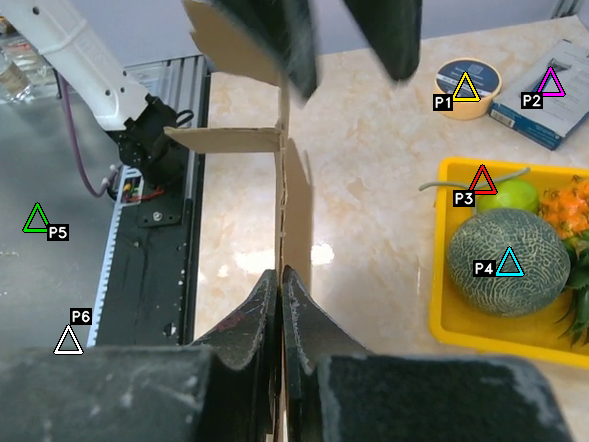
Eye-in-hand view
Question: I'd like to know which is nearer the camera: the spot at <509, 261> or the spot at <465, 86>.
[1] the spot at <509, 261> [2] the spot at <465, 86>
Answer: 1

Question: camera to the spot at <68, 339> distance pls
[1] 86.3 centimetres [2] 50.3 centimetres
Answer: 2

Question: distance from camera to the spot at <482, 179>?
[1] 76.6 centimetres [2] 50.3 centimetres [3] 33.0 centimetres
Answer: 2

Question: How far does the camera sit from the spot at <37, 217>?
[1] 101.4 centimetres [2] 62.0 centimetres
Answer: 2

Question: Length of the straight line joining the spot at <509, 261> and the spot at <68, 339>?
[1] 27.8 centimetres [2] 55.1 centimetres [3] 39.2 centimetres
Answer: 2

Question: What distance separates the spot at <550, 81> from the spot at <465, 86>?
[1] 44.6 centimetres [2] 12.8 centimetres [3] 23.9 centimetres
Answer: 2

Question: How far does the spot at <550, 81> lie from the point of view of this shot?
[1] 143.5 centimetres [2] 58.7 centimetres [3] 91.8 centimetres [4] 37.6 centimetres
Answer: 2

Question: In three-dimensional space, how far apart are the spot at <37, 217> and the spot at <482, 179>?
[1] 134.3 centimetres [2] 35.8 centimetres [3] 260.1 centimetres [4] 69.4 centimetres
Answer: 4

